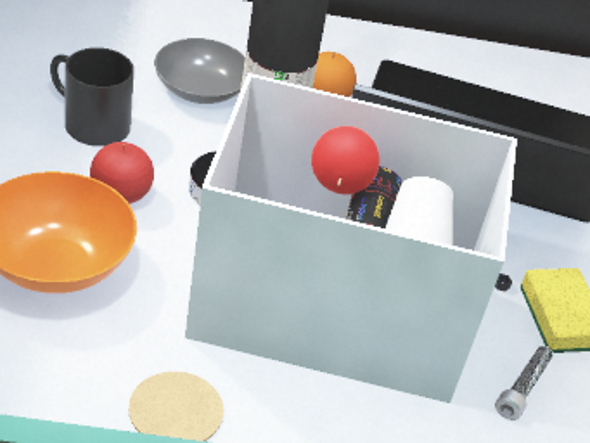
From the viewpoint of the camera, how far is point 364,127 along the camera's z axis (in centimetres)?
130.5

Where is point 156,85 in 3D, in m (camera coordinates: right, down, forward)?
(-0.188, -0.184, 1.620)

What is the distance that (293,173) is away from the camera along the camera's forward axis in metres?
1.368

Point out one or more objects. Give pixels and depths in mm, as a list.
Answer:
- bolt [523,385]: 1281 mm
- coaster [177,407]: 1217 mm
- bowl [54,231]: 1378 mm

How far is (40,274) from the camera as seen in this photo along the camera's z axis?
132.7cm

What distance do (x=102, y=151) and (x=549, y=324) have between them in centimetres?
56.0

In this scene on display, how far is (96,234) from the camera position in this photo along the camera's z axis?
4.508 ft

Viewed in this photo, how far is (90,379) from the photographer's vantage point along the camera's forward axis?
1233 millimetres

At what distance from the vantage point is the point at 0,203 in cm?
134.6

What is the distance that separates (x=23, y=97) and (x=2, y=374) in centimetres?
46.8

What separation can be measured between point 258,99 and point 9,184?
0.987 ft

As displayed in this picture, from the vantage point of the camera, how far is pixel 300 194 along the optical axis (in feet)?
4.548

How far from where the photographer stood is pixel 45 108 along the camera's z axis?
155.0cm

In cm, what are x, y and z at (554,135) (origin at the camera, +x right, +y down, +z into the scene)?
(36.3, -11.9, 165.1)
